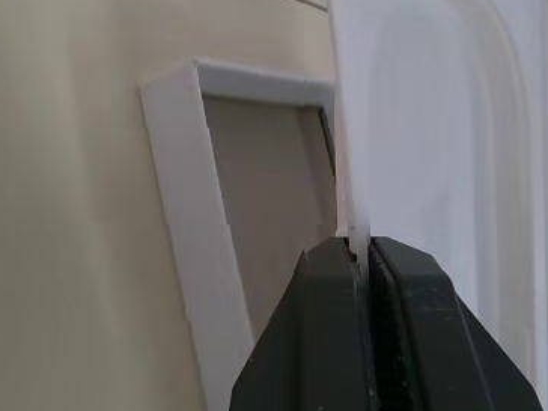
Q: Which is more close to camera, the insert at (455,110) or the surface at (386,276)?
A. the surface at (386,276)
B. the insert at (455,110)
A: A
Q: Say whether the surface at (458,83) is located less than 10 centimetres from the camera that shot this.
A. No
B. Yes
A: A
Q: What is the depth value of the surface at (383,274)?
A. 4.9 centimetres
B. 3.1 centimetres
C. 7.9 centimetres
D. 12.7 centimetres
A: C
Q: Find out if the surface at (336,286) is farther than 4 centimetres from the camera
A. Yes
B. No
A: A
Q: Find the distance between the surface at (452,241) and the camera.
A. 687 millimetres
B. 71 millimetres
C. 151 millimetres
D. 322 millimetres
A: C
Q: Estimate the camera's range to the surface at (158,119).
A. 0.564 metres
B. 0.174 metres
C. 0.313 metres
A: B
